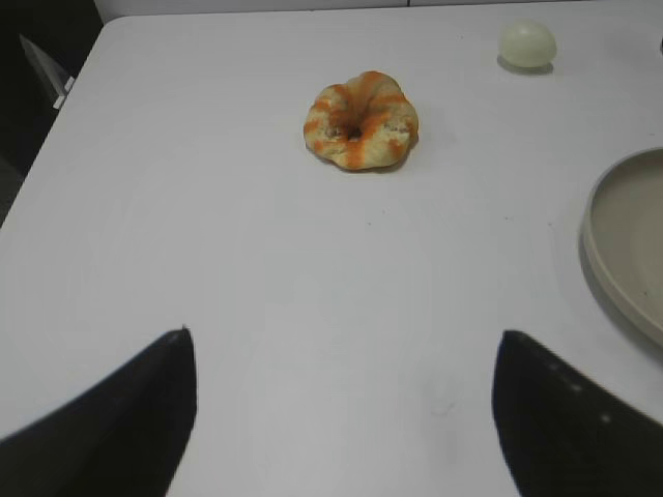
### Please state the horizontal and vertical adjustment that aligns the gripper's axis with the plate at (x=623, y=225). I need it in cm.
23 centimeters to the right, 7 centimeters down

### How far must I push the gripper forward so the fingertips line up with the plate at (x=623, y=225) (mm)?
299 millimeters

